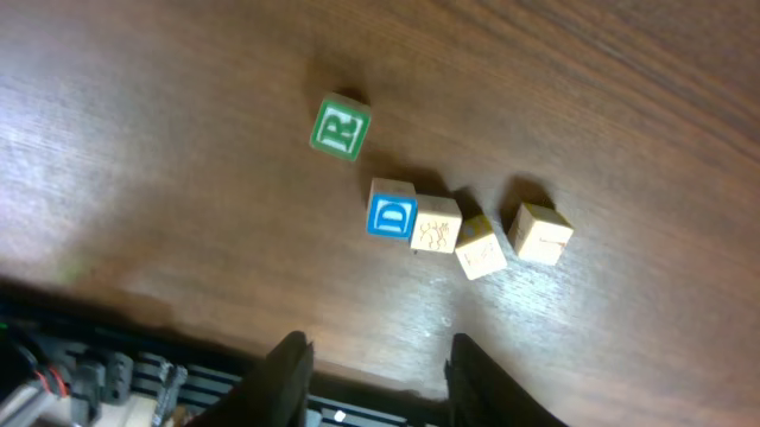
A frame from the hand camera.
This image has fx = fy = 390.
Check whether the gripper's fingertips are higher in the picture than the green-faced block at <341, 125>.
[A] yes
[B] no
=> [B] no
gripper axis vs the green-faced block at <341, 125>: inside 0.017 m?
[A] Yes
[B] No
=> [B] No
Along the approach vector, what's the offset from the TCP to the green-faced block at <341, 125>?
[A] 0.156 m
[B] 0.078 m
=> [A] 0.156 m
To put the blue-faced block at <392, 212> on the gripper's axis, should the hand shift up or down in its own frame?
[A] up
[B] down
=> [B] down
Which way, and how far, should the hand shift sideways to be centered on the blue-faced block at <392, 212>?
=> right 0.009 m
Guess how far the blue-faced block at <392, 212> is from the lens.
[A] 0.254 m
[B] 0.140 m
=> [A] 0.254 m
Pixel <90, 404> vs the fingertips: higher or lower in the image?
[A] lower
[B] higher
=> [A] lower
